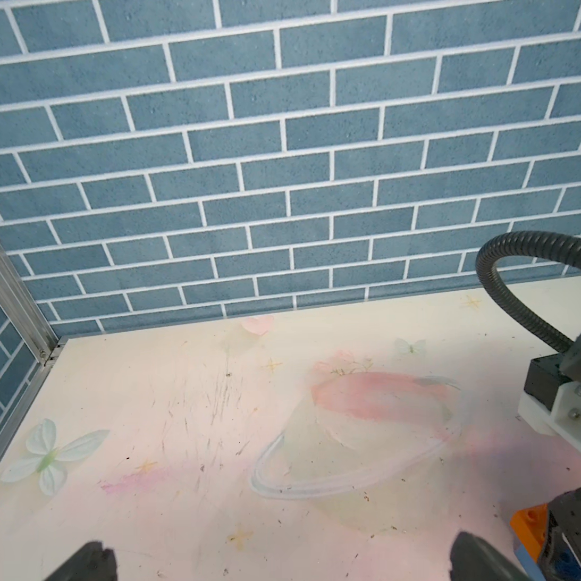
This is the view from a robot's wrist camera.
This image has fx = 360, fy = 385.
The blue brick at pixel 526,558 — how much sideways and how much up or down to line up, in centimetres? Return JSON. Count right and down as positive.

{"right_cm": 19.3, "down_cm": 18.1}

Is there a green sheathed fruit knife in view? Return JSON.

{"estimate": false}

